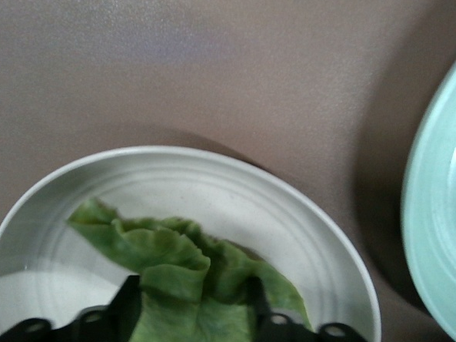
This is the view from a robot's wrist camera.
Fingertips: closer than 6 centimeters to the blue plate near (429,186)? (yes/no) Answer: no
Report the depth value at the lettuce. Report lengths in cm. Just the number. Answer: 15.0
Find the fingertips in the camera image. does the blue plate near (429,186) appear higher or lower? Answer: higher
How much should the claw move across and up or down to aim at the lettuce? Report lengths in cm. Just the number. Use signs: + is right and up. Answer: (0.3, -0.4)
